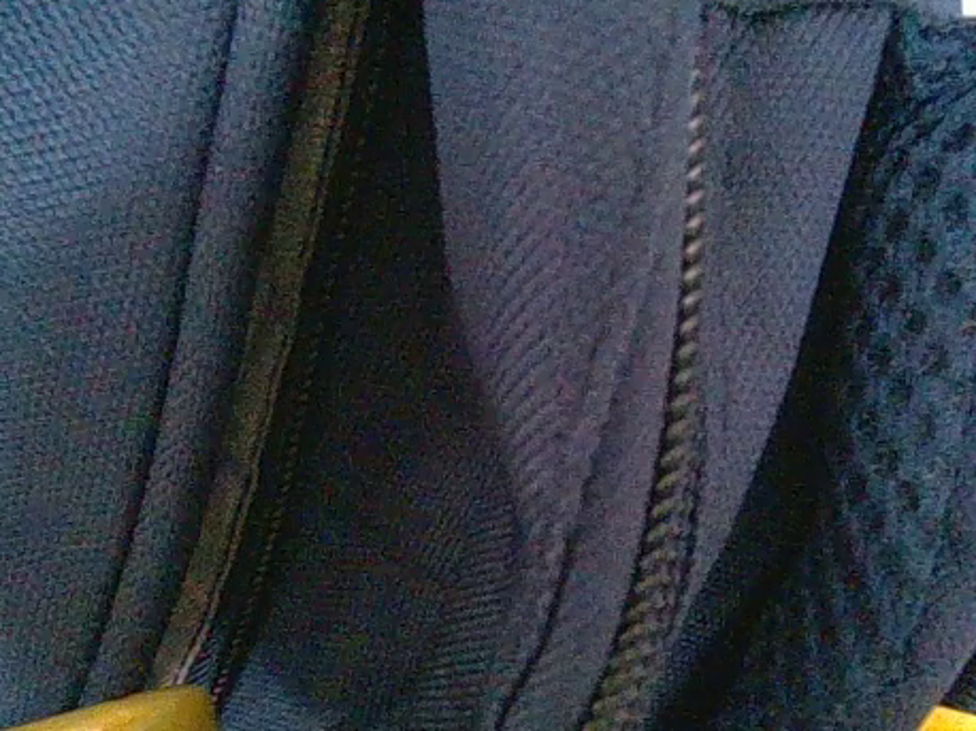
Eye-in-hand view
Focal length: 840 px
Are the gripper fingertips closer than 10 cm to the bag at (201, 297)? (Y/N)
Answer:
Y.
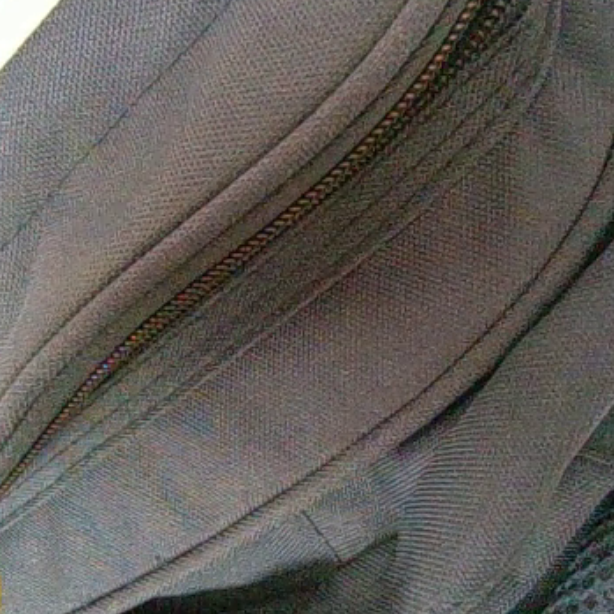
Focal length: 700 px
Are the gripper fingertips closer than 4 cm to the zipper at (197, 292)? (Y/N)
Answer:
N.
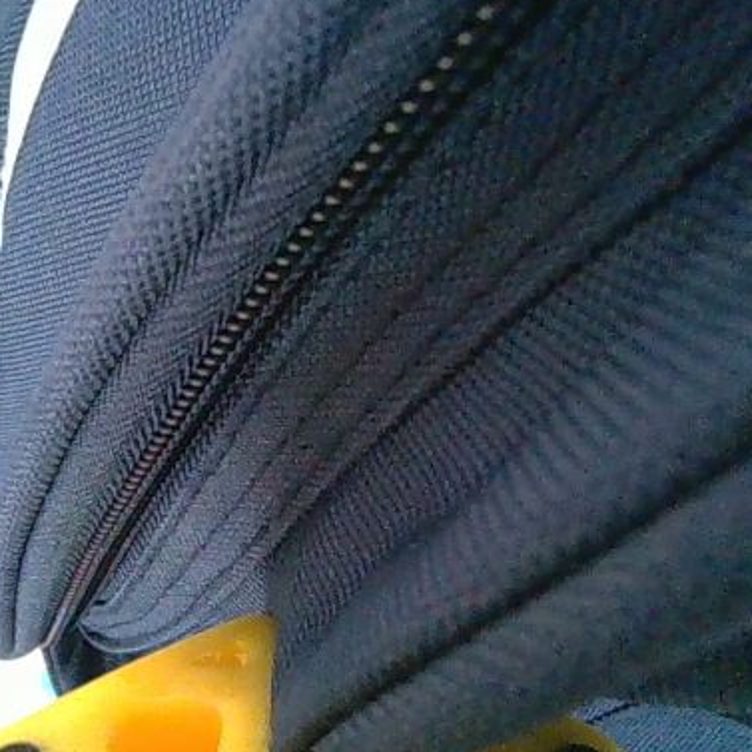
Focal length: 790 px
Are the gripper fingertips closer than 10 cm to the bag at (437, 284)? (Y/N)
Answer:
Y.
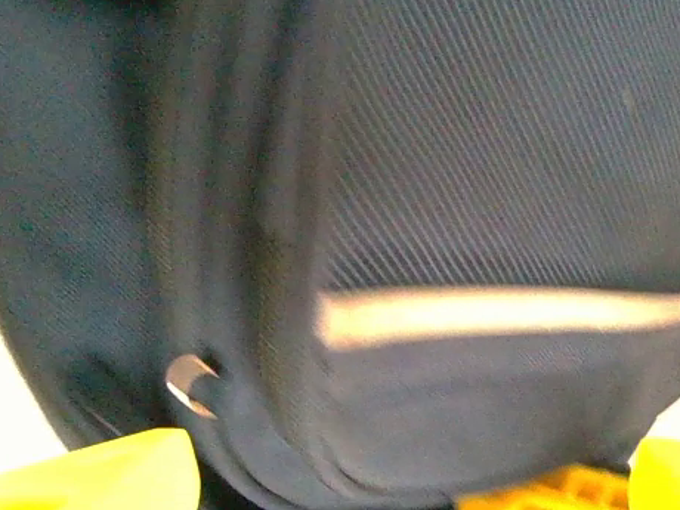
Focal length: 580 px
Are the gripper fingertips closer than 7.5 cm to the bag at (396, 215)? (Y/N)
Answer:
Y.
